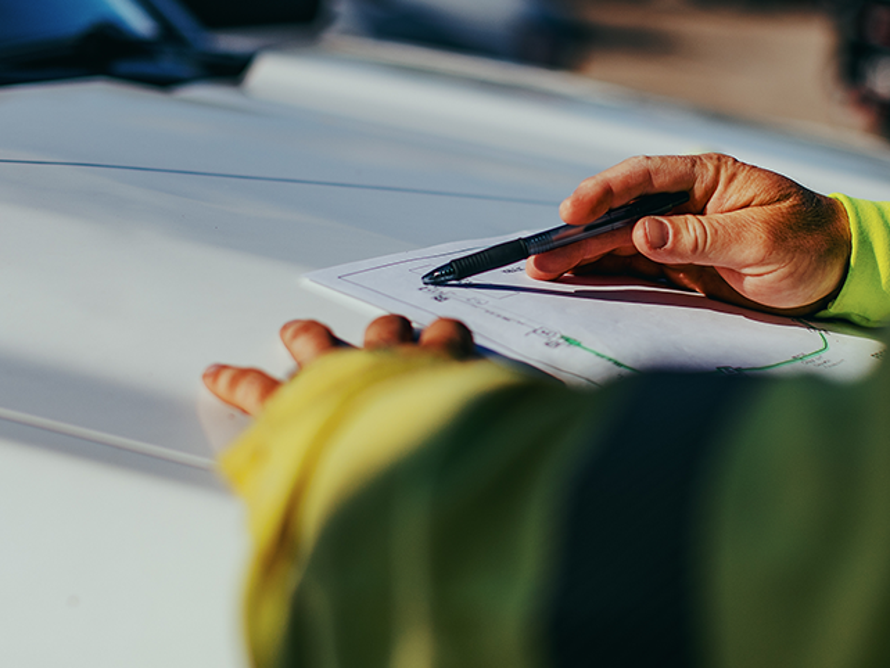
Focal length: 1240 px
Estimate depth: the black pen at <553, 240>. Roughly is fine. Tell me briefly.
Estimated at 60 centimeters.

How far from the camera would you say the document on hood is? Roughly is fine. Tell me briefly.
Close to 57 centimeters.

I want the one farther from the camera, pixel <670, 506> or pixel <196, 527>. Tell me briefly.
I'd go with pixel <196, 527>.

